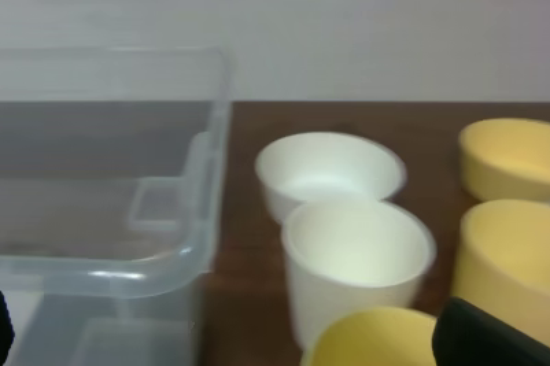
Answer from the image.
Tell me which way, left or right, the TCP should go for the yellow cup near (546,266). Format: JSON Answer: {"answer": "right"}
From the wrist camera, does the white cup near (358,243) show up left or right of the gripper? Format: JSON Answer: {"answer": "right"}
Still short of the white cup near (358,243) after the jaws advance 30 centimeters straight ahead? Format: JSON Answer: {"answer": false}
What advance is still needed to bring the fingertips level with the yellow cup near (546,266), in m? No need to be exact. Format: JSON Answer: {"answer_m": 0.14}
